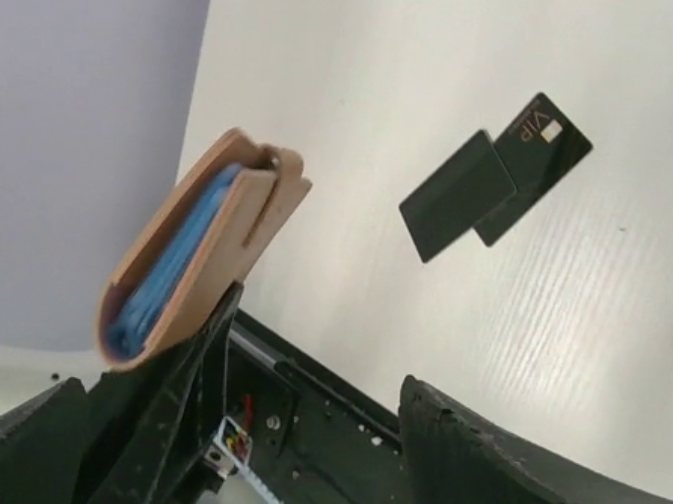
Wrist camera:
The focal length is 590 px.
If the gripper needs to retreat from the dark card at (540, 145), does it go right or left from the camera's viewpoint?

left

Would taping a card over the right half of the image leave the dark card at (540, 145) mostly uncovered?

no

